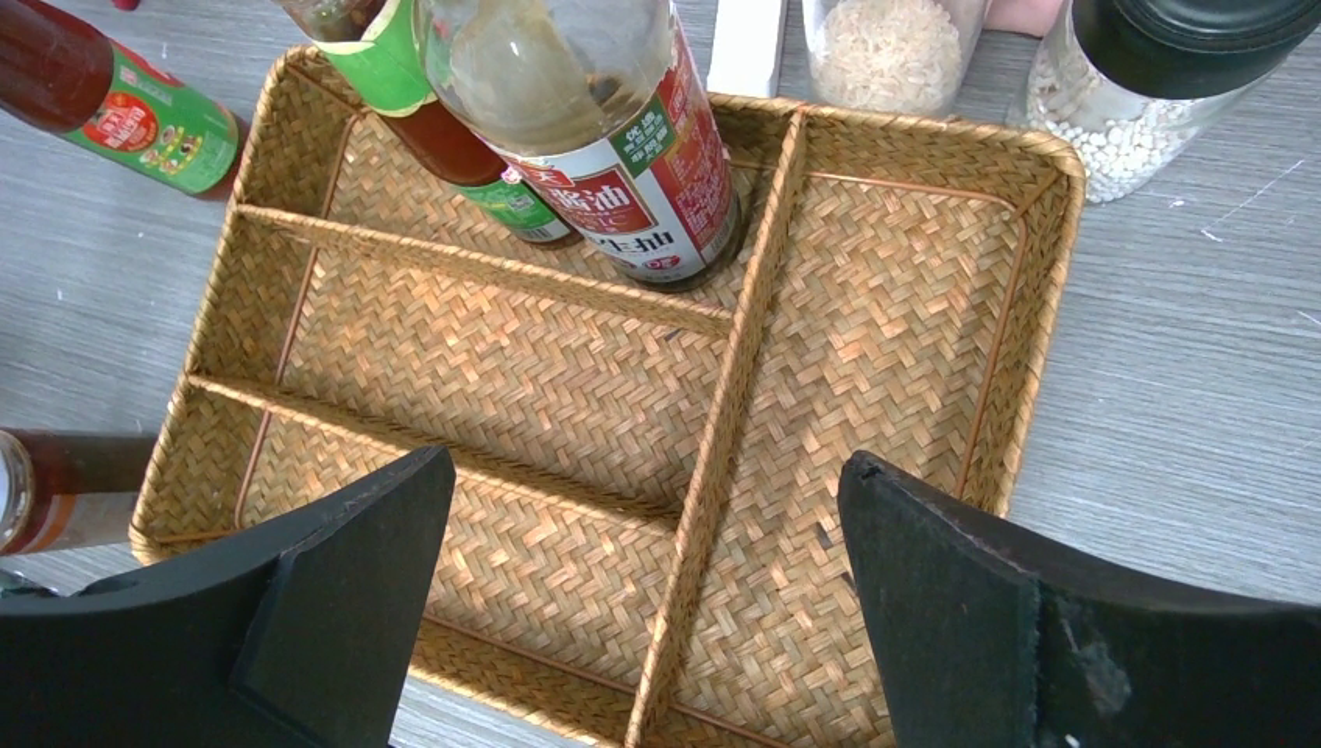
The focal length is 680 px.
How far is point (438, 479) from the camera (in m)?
0.144
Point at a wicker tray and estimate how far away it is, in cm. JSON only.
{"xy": [648, 419], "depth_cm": 31.5}
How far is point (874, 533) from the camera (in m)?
0.126
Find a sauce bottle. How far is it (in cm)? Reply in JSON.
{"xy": [84, 89], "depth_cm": 30.1}
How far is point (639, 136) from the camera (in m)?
0.176
